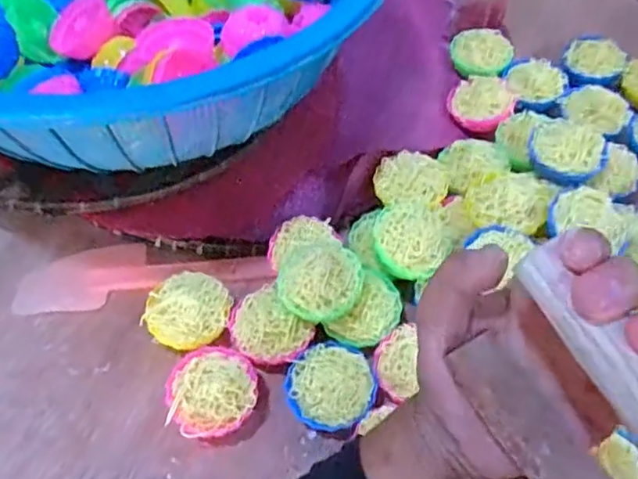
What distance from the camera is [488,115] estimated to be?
1.741 feet

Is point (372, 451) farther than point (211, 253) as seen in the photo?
No

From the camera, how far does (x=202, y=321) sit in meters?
0.42

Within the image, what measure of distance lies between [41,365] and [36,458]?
2.67 inches

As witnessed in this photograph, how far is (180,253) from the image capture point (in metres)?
0.48

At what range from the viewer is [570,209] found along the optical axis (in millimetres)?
429

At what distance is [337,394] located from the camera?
1.312ft

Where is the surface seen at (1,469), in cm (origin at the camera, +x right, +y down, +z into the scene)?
(-21.4, 15.5, 39.6)

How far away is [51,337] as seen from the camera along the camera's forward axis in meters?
0.45

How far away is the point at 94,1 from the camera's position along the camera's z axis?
49.4 centimetres

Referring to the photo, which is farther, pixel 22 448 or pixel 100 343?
pixel 100 343

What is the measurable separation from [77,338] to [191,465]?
135 mm

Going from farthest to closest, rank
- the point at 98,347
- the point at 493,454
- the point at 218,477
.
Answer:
1. the point at 98,347
2. the point at 218,477
3. the point at 493,454

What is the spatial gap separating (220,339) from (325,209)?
14.1 centimetres

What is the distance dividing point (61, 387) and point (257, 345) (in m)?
0.15

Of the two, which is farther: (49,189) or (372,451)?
(49,189)

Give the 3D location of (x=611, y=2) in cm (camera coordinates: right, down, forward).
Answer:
(31.6, -25.5, 63.4)

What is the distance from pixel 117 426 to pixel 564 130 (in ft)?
1.34

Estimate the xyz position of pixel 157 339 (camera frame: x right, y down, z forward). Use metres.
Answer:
(-0.116, 0.072, 0.423)

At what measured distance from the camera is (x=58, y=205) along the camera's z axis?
48.6 cm

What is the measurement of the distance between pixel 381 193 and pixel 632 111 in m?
0.24

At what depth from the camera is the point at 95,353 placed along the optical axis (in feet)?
1.46

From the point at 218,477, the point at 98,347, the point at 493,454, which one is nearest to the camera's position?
the point at 493,454
